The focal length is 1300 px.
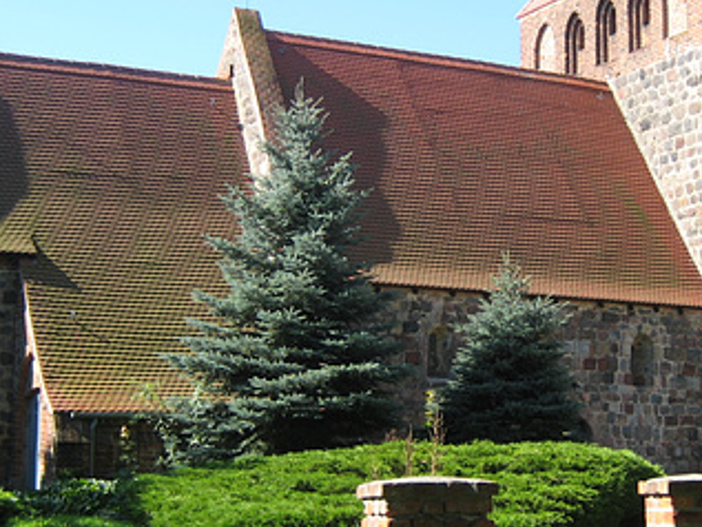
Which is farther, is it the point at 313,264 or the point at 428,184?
the point at 428,184

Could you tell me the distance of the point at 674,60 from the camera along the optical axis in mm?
25932

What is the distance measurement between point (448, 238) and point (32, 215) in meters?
6.91

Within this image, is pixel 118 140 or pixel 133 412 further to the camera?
pixel 118 140

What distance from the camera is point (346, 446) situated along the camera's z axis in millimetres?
18137

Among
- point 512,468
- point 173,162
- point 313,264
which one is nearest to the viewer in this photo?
point 512,468

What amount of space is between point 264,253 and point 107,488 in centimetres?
428

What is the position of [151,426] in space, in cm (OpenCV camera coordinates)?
(-287, 236, 1896)

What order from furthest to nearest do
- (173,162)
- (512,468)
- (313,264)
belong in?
(173,162) → (313,264) → (512,468)

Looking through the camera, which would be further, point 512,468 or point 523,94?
point 523,94

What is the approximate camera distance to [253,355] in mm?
18279

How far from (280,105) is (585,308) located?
6441mm

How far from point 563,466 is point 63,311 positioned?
826cm

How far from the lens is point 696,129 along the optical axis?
2515cm

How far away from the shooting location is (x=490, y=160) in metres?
24.9

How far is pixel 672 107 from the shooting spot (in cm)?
2584

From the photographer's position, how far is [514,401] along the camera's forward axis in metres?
19.0

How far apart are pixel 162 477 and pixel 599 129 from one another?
13.8m

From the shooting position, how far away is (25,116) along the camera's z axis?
74.7 feet

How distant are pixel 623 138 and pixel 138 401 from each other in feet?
41.2

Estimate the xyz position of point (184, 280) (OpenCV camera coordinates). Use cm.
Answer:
(-266, 27, 2116)

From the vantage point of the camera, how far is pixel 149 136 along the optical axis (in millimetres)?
23386

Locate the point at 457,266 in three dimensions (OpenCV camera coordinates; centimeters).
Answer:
(181, 6, 2203)
